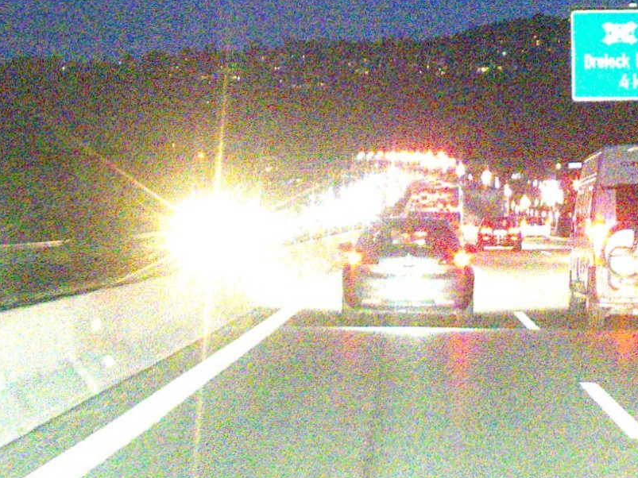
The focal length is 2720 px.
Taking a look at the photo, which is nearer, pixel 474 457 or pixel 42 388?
pixel 474 457

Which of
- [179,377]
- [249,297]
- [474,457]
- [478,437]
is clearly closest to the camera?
[474,457]

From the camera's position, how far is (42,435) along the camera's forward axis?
17.9 meters

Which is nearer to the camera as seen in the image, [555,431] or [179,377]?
[555,431]

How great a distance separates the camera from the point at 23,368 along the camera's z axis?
18.4 m

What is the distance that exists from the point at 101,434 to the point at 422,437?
2.21m

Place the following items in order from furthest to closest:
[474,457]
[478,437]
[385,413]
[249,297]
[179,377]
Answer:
[249,297] > [179,377] > [385,413] > [478,437] > [474,457]

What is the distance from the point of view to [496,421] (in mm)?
20198

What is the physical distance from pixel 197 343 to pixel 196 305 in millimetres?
1741

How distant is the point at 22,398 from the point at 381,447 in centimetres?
240

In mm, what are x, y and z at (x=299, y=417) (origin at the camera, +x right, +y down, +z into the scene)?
(-143, 1340, 20598)

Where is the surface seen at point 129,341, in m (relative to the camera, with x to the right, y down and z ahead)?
(-1.70, 0.92, 24.49)

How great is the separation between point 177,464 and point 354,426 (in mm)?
3405

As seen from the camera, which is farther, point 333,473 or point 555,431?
point 555,431

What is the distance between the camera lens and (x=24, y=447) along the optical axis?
56.0 ft

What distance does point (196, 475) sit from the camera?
52.5 feet

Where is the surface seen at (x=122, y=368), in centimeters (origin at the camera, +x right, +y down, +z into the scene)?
(-166, 109, 2312)

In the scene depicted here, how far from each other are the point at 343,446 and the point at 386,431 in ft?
3.68

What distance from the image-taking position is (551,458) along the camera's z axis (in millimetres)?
17344

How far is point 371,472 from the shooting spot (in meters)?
16.2

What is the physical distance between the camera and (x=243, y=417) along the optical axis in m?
20.6

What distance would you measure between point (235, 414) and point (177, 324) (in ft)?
26.3

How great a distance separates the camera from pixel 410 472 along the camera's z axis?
16.2 meters
